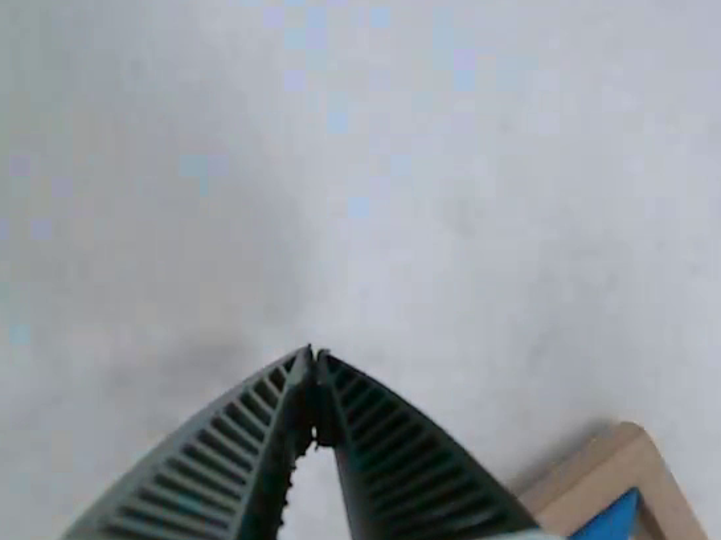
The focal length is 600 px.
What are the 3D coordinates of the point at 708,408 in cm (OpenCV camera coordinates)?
(9.3, 3.7, 16.7)

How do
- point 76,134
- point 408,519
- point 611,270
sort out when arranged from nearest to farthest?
point 408,519
point 76,134
point 611,270

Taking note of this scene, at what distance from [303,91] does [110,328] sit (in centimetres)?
7.0

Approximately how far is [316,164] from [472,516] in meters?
0.083

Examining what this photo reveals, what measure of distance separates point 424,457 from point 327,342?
5.4 centimetres

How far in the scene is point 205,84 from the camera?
0.133 metres

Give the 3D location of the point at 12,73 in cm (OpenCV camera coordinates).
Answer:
(-7.5, -4.2, 12.6)

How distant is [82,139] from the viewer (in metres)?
0.130

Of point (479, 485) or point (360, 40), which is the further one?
point (360, 40)

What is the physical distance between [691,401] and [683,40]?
3.65 inches

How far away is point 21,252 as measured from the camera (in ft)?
0.430

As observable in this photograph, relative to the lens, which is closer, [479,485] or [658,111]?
[479,485]

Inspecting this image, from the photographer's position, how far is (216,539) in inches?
3.20

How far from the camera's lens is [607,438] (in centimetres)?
15.7

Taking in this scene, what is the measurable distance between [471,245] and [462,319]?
0.019 metres

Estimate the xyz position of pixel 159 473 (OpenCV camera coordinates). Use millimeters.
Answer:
(-31, 31, 91)

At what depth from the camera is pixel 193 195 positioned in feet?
0.446

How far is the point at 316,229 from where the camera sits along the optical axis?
14.2 cm

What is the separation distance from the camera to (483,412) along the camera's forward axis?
0.156 metres

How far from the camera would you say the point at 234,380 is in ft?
0.471

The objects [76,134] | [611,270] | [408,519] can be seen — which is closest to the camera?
[408,519]

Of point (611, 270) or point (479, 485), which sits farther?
point (611, 270)

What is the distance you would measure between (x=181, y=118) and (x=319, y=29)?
1.46 inches
